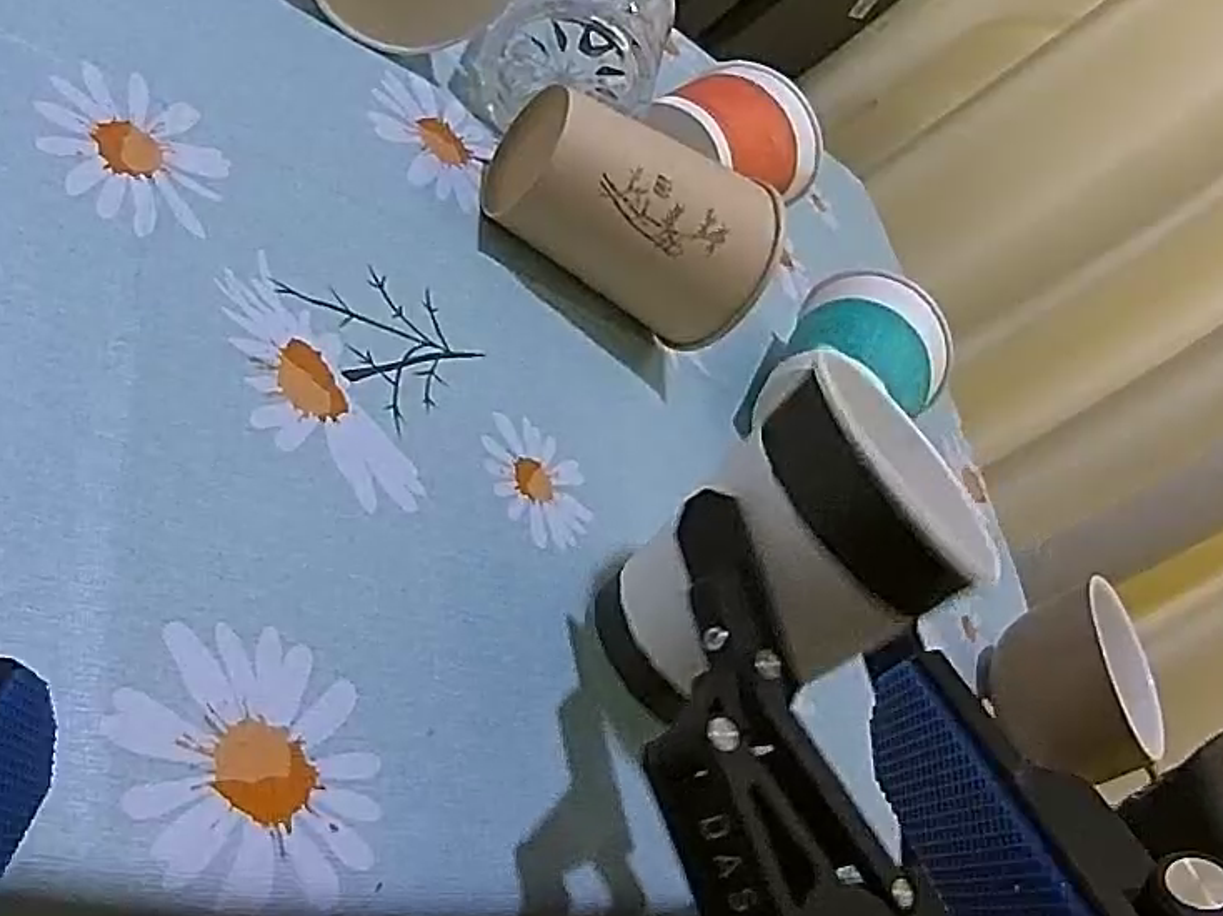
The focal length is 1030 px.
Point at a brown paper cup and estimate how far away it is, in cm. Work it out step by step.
Location: (653, 225)
Opposite edges: (499, 149), (762, 289)
Size in the image = √((762 − 499)² + (289 − 149)²) = 298 px
Physical size ≈ 10.1 cm
Depth = focal length × physical size ÷ size in the image = 1030 × 10.1 ÷ 298 = 34.9 cm
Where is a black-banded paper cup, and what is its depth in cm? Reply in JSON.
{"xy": [867, 527], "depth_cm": 21.9}
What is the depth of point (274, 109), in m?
0.30
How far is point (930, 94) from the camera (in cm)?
124.4
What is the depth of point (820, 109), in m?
1.37
